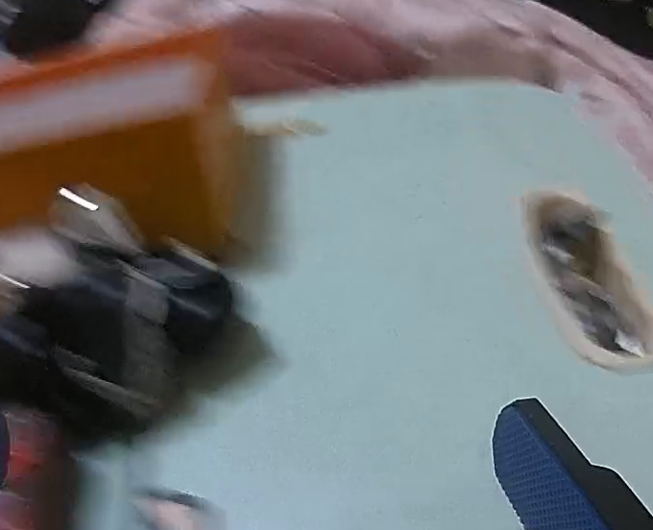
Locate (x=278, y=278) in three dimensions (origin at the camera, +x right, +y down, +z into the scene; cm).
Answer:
(-1.8, 0.5, 23.0)

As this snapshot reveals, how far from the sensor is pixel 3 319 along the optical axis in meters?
0.16

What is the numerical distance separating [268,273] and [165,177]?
5.5 cm

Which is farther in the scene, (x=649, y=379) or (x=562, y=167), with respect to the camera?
(x=562, y=167)

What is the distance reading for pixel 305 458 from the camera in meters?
0.16

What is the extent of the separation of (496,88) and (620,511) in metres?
0.32

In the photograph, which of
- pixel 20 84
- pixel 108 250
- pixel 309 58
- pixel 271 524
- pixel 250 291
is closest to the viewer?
pixel 271 524

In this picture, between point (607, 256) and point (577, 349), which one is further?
point (607, 256)

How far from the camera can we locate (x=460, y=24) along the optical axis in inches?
24.45

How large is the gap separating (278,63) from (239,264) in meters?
0.23

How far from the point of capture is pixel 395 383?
7.16 inches

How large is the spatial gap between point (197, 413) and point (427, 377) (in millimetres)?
73

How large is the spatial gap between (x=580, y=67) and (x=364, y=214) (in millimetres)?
593

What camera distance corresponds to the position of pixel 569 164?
0.896 feet

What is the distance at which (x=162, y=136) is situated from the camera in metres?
0.20

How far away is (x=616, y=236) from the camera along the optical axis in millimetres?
225

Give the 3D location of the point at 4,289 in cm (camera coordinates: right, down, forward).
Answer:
(-9.9, 0.9, 16.4)

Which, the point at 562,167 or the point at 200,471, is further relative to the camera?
the point at 562,167

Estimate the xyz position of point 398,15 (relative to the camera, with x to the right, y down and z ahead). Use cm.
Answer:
(8.8, -28.2, 63.2)

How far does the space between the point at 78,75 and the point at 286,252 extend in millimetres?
175

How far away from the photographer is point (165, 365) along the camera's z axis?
7.79 inches

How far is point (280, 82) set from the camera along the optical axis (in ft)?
1.30

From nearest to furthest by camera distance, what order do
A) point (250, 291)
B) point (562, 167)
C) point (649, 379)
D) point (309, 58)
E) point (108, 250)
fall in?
point (649, 379), point (108, 250), point (250, 291), point (562, 167), point (309, 58)
